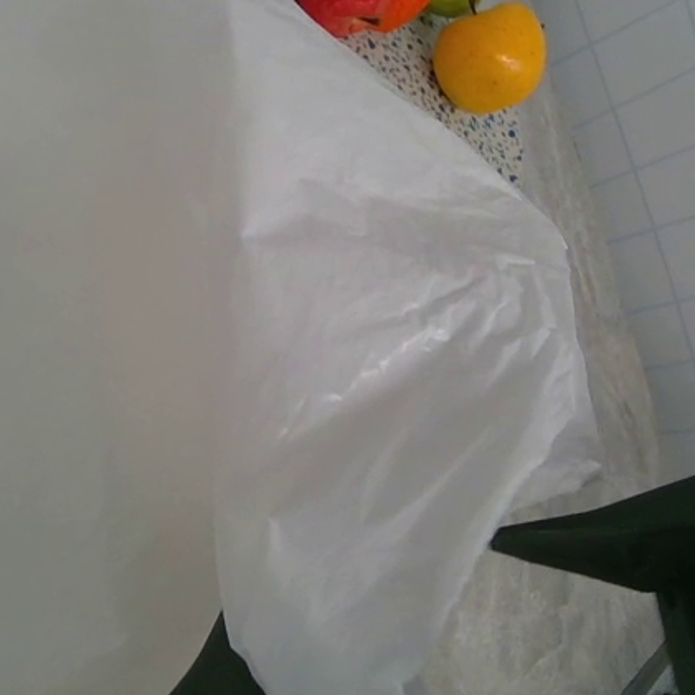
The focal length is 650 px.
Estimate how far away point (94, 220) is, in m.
0.284
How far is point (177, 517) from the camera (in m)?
0.279
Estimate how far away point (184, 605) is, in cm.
27.1
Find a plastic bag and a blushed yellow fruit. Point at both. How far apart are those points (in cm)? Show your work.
Plastic bag: pixel (136, 294), depth ≈ 28.9 cm
Blushed yellow fruit: pixel (491, 50), depth ≈ 44.4 cm
Gap in the image plane ≈ 27.6 cm
Depth gap = 44.4 - 28.9 = 15.5 cm
Distance = √(gap in the image plane² + depth gap²) = √(27.6² + 15.5²) = 31.7 cm
